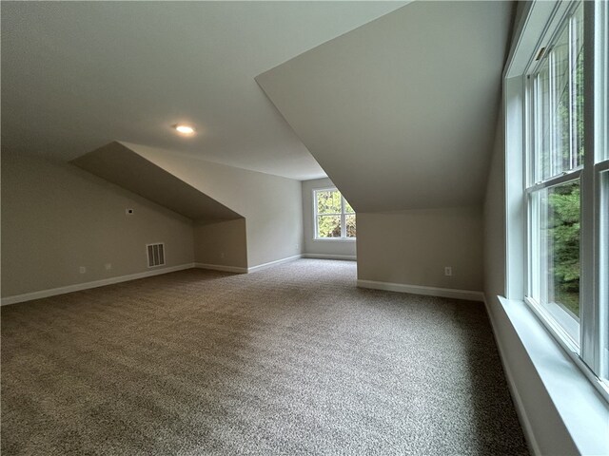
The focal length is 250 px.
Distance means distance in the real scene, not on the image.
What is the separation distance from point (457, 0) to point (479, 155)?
151 centimetres

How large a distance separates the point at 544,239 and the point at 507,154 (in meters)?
0.61

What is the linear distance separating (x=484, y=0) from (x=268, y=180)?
514 centimetres

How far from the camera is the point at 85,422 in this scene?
59.7 inches

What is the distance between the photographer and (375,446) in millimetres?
1283

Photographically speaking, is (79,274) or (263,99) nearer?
(263,99)

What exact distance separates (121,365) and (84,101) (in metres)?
2.43

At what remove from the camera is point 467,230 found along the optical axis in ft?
11.2

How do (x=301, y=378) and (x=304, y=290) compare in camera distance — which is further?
(x=304, y=290)

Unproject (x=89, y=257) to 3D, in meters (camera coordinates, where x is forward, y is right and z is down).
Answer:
(4.72, -4.02, 0.56)

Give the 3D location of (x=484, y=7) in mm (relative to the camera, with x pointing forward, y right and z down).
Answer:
(1451, 1039, -1275)

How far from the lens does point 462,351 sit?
7.02 feet

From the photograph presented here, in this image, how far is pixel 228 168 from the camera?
5152 mm

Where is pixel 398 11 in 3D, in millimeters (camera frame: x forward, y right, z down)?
(1520, 566, -1306)

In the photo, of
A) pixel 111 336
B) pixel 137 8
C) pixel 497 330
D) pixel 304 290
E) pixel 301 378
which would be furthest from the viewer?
pixel 304 290

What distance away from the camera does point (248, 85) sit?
217 centimetres

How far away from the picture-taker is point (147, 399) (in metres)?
1.69

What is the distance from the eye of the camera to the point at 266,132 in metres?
3.23

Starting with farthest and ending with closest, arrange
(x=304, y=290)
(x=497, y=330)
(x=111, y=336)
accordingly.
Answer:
(x=304, y=290) > (x=111, y=336) > (x=497, y=330)

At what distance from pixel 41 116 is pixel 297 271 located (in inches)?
176

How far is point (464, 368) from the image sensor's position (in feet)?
6.25

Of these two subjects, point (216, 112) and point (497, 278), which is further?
point (216, 112)

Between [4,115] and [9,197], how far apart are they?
6.55 feet
